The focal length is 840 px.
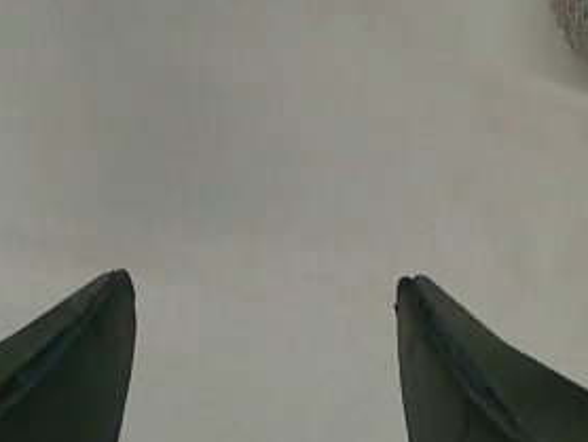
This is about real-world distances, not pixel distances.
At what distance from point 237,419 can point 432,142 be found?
4.99 inches

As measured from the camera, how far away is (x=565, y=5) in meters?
0.267

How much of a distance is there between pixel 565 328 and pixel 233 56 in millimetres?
184

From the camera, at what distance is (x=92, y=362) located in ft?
0.391

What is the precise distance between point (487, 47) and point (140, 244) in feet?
0.431

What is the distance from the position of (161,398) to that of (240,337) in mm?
36

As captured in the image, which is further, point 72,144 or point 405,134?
point 405,134

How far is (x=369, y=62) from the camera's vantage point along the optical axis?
0.870 ft

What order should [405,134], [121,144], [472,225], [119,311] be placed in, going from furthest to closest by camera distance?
1. [472,225]
2. [405,134]
3. [121,144]
4. [119,311]

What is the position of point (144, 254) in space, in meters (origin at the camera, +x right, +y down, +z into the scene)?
(-0.049, 0.011, 0.275)

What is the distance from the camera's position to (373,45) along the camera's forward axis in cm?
26.3

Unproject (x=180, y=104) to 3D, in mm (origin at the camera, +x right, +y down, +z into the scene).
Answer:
(-35, -36, 255)

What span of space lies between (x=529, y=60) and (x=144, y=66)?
0.129 m

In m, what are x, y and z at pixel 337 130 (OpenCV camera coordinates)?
(0.014, -0.030, 0.273)

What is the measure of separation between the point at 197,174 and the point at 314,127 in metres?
0.041

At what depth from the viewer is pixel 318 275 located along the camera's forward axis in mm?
298

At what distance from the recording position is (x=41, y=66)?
23.9 cm

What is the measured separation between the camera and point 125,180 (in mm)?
262

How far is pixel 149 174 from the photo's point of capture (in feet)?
0.864

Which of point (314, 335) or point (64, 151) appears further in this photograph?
point (314, 335)

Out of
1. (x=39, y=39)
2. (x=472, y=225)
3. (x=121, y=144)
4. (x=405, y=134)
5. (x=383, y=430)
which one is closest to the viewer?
(x=39, y=39)

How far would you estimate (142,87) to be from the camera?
25.0 cm

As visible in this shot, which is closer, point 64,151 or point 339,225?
point 64,151
